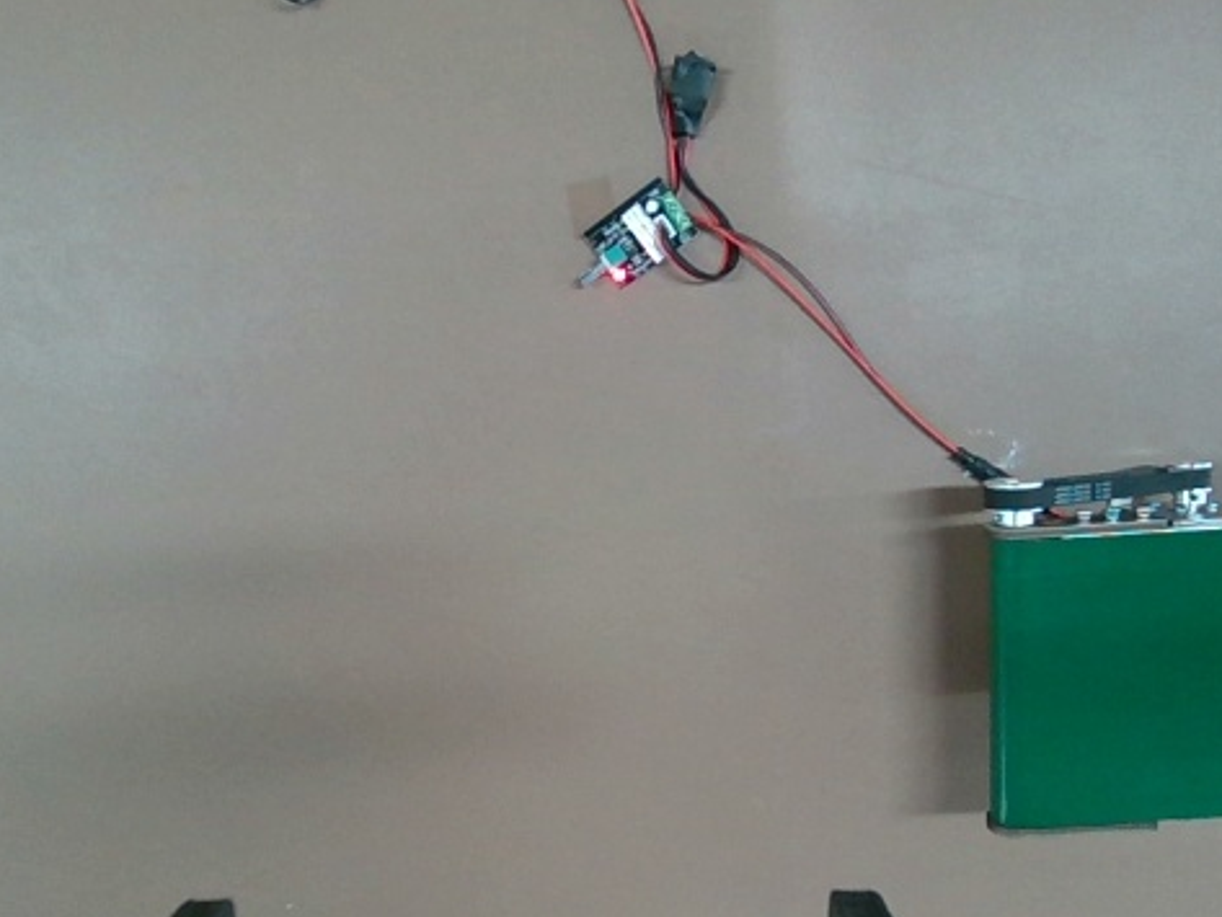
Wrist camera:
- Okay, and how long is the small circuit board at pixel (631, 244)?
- 6.4 centimeters
